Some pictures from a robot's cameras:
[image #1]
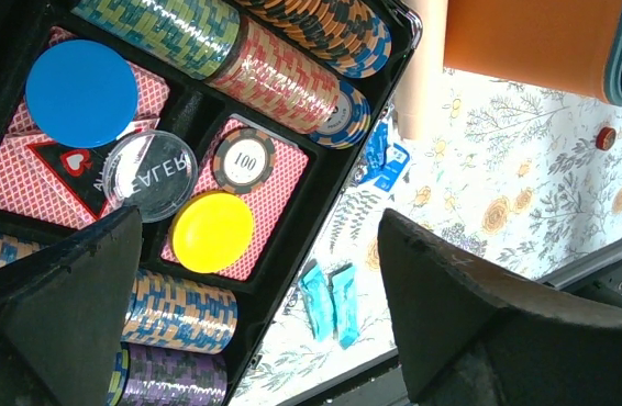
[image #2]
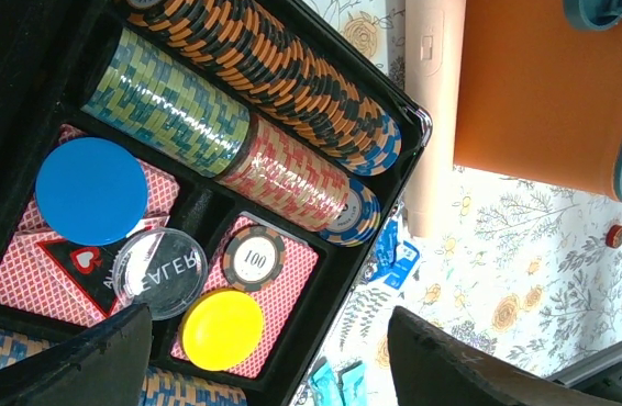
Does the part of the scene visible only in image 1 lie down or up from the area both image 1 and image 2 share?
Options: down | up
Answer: down
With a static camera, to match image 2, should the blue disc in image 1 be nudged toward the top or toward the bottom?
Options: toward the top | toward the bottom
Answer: toward the bottom
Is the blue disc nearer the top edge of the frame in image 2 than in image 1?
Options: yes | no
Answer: no
